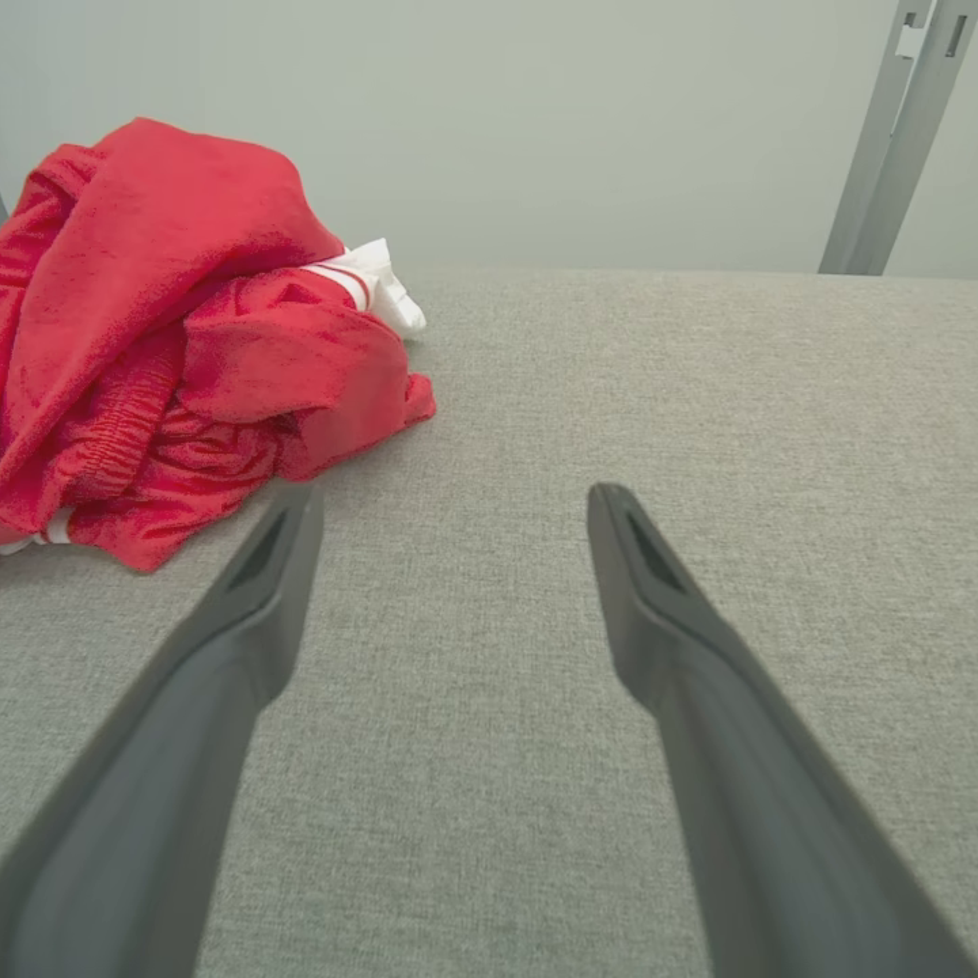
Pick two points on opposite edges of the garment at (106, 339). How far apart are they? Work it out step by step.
Real size ≈ 15.5 cm
Edge pixels: (23, 187), (208, 524)
Apparent size = √((208 - 23)² + (524 - 187)²) = 384 px
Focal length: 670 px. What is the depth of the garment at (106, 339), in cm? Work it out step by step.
Distance = focal length · real size / apparent size = 670 · 15.5 / 384 = 27.0 cm
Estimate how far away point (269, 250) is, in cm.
26.2
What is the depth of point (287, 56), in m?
0.672
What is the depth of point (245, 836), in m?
0.188
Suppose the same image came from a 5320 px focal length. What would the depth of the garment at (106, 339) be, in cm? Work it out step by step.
Distance = focal length · real size / apparent size = 5320 · 15.5 / 384 = 214.7 cm
